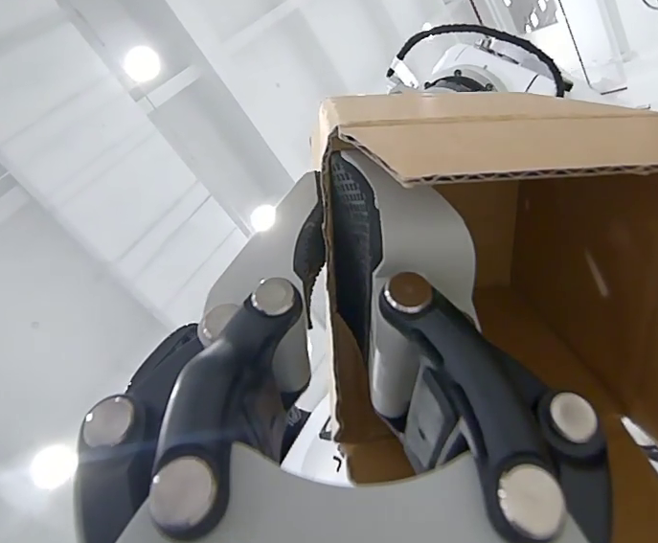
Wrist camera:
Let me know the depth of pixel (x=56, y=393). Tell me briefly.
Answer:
The depth is 5.00 meters.
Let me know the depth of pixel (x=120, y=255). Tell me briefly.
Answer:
The depth is 4.58 meters.
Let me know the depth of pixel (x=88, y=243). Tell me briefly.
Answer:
The depth is 4.49 meters.
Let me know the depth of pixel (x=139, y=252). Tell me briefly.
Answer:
The depth is 4.64 meters.
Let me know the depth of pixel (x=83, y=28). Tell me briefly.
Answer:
The depth is 4.63 meters.
